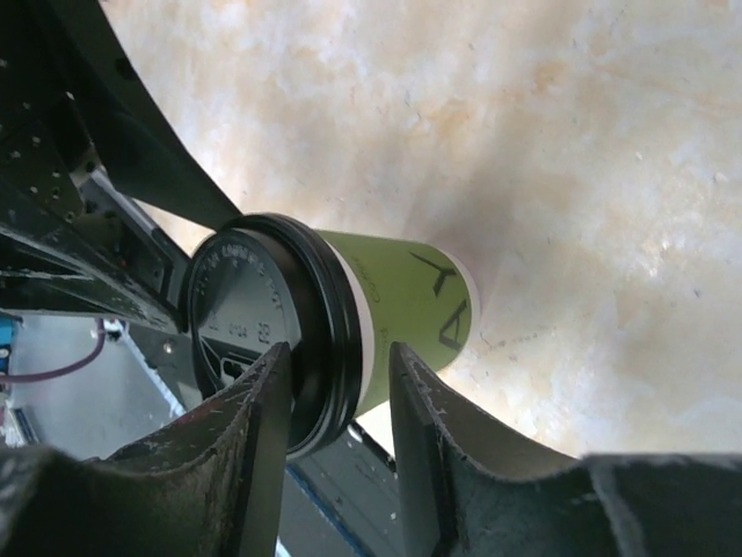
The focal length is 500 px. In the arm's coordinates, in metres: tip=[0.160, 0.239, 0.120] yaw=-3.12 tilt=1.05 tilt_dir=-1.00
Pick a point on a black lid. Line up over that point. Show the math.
Black lid: at (270, 296)
Spot straight below the gripper: (350, 349)
Error right in the picture ≈ -0.024 m
Error up in the picture ≈ 0.016 m
Picture right, in the arm's axes = (cos(yaw), sin(yaw)) = (cos(-3.12), sin(-3.12)) = (-1.000, -0.022)
Picture up, in the arm's axes = (-sin(yaw), cos(yaw)) = (0.022, -1.000)
Move = error right · picture right + error up · picture up = -0.024 · (-1.000, -0.022) + 0.016 · (0.022, -1.000) = (0.024, -0.015) m
Goal = tip + move = (0.160, 0.239) + (0.024, -0.015) = (0.184, 0.224) m
Length of the move = √(0.024² + (-0.015)²) = 0.028 m
Lined up already (within 0.02 m)? 0.028 ≥ 0.02, so no
